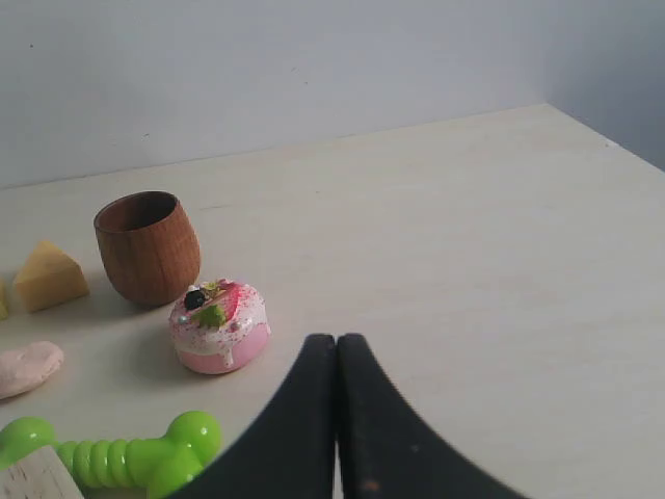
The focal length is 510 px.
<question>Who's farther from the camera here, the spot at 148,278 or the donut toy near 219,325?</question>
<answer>spot at 148,278</answer>
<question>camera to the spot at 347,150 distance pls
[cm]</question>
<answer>66.0</answer>
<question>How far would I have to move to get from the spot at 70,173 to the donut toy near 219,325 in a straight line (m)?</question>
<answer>0.438</answer>
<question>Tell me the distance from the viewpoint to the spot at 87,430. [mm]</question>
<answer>329</answer>
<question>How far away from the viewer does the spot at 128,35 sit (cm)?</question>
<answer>58.8</answer>
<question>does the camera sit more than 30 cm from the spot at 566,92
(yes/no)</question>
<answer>yes</answer>
